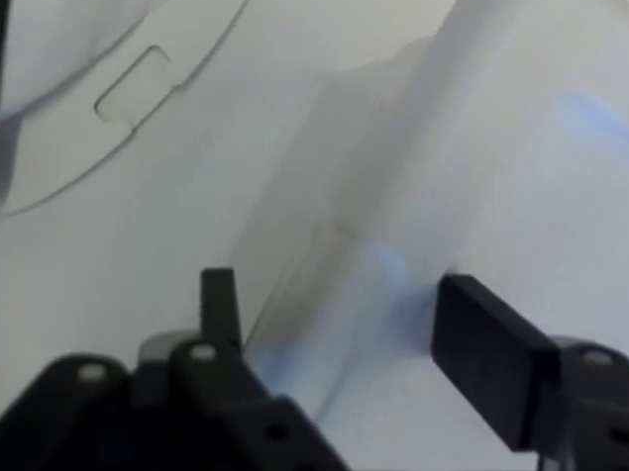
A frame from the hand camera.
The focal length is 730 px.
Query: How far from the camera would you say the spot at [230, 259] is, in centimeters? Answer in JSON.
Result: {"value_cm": 26.9}
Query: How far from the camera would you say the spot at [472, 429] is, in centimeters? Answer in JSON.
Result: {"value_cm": 19.3}
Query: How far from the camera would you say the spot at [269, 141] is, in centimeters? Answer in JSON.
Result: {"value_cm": 26.2}
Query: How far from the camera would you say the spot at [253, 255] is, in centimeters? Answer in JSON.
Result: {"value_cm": 27.2}
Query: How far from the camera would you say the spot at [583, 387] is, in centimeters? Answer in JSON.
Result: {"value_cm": 12.2}
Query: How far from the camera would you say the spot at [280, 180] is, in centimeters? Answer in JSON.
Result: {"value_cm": 26.8}
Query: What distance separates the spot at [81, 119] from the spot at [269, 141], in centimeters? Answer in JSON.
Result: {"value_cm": 6.8}
